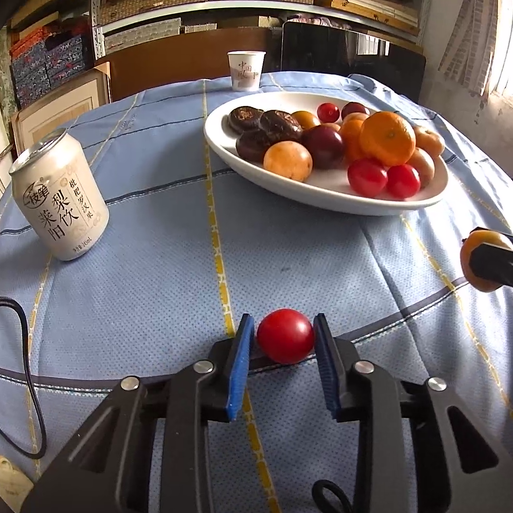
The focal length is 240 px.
> Dragging both straight at the camera, does the red cherry tomato @ (285, 335) reach it after the paper cup?
no
> Which of the red cherry tomato @ (285, 335) or the paper cup survives longer if the picture is cropped downward from its top?
the red cherry tomato
> A scanner reads this picture one horizontal line at a time, beginning with the top line. Which of the red cherry tomato @ (285, 335) or the paper cup does it reach first?
the paper cup
